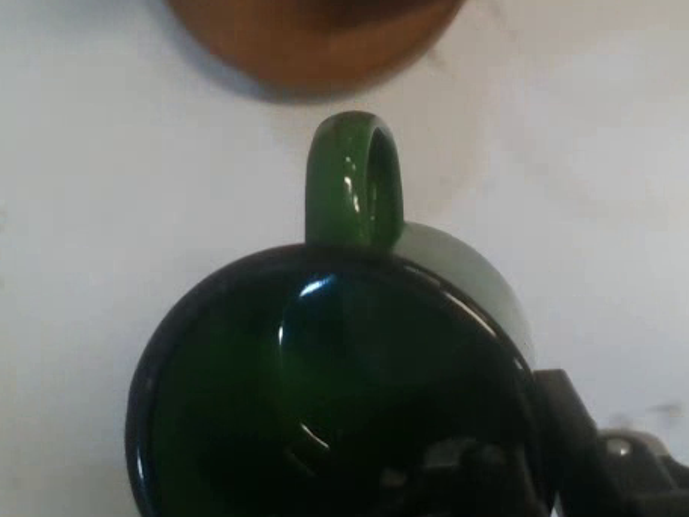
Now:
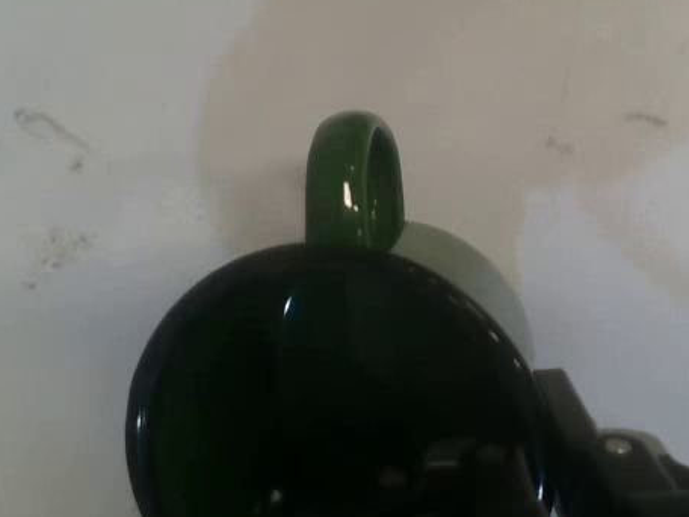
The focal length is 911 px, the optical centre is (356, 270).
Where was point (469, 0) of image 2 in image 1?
[286, 147]
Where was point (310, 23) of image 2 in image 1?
[184, 151]
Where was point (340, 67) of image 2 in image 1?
[201, 181]
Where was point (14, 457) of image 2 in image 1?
out of view
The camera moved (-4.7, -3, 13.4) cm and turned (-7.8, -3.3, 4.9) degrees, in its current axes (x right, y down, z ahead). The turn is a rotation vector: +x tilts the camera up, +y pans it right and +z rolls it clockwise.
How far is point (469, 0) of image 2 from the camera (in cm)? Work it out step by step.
In image 1: (286, 147)
Lens distortion: small
Without the rotation = (286, 147) rotated by (7.8, 3.3, -4.9) degrees = (322, 23)
Disparity in x = 322 - 469 = -147 px
Pixels from centre = 322 - 356 = -34 px
Depth = (focal length × move right - pixels from centre × move ahead) / disparity = (911 × (-4.7) - (-34) × 13.4) / (-147) = (-4281.7 - (-455.6)) / (-147) = -3826.1 / (-147) = 26.0 cm
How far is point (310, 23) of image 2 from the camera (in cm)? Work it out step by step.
In image 1: (184, 151)
Lens distortion: small
Without the rotation = (184, 151) rotated by (7.8, 3.3, -4.9) degrees = (219, 37)
Disparity in x = 219 - 310 = -91 px
Pixels from centre = 219 - 356 = -137 px
Depth = (focal length × move right - pixels from centre × move ahead) / disparity = (911 × (-4.7) - (-137) × 13.4) / (-91) = (-4281.7 - (-1835.8)) / (-91) = -2445.9 / (-91) = 26.9 cm
